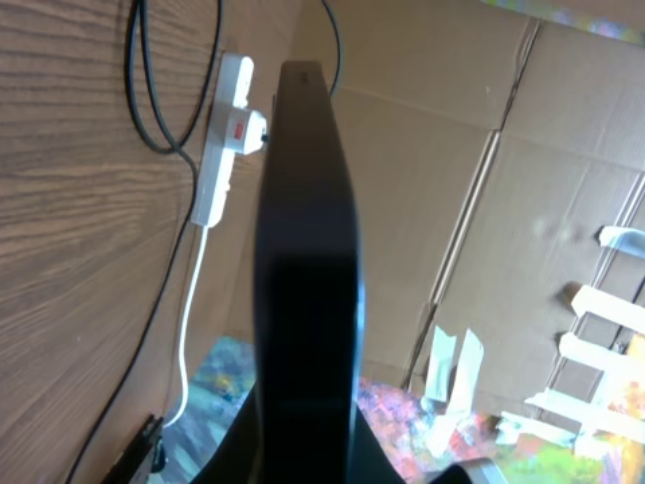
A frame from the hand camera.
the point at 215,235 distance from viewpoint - 682 mm
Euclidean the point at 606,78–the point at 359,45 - 475 mm
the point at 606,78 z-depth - 840 mm
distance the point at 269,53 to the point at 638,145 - 733 mm
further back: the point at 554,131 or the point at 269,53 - the point at 554,131
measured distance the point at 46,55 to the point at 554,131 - 891 mm
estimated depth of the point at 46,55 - 221 mm
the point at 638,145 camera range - 864 mm
